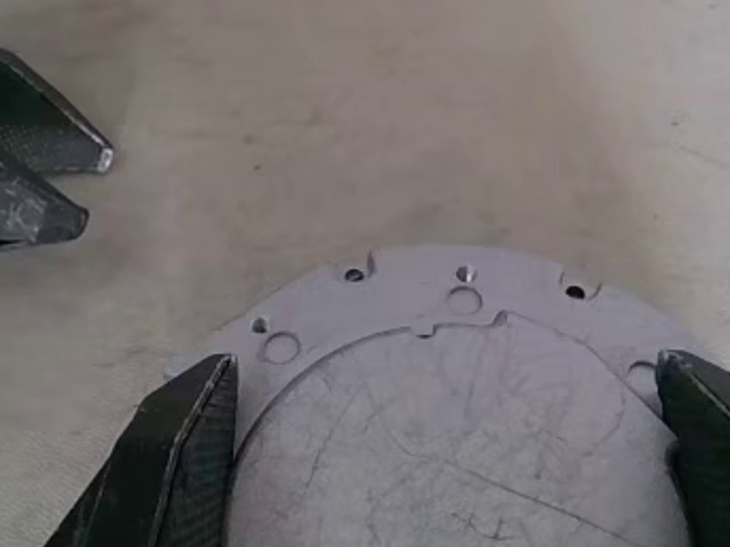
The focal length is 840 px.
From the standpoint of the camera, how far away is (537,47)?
188mm

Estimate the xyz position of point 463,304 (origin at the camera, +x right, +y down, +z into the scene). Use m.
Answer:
(0.013, 0.004, 0.112)

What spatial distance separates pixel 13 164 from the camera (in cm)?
12.8

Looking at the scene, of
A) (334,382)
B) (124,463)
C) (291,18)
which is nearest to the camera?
(124,463)

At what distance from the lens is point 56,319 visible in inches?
5.72

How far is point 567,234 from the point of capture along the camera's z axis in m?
0.15

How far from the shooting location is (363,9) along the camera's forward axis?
199mm

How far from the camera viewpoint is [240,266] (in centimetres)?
15.3

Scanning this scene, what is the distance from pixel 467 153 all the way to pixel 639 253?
40 millimetres

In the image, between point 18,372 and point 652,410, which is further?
point 18,372

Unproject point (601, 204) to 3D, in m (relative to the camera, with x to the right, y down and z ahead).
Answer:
(0.044, -0.013, 0.158)

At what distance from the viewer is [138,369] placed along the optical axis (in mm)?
139

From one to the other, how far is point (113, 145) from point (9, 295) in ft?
0.14

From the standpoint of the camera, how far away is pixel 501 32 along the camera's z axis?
7.55 inches

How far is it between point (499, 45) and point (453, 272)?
90mm

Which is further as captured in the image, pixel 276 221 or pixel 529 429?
pixel 276 221

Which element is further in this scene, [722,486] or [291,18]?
[291,18]

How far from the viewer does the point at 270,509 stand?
0.10 metres

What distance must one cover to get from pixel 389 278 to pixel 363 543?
0.04m

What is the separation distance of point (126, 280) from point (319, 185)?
41 mm

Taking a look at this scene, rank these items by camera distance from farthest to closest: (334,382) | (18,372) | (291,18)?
(291,18) → (18,372) → (334,382)

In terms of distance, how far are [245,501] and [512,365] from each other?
1.43 inches

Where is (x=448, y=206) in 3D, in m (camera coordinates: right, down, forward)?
(0.016, -0.013, 0.161)
